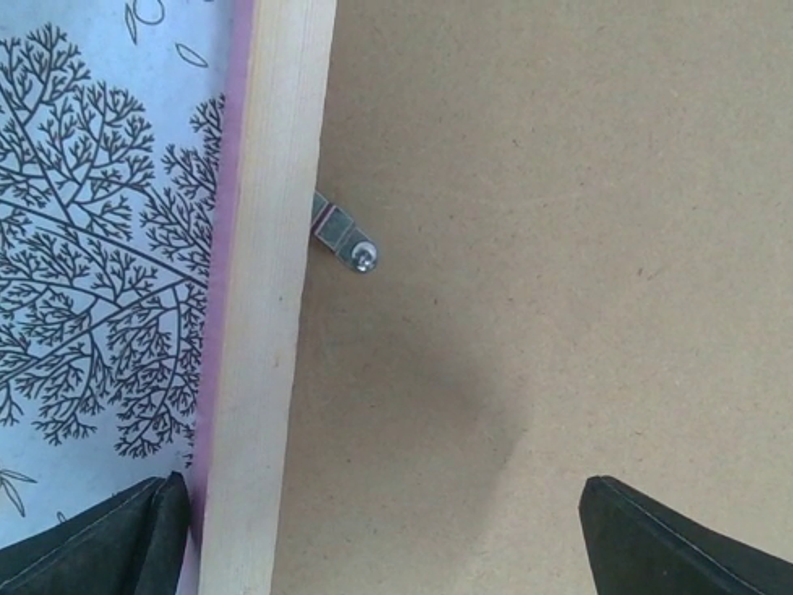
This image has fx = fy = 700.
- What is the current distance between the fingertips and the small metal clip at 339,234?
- Approximately 5.5cm.
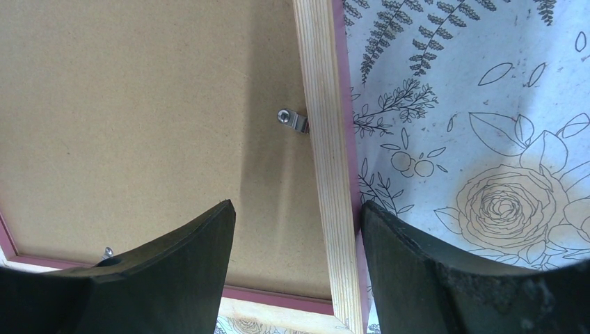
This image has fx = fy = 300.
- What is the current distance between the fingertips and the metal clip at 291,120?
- Approximately 4.3cm.
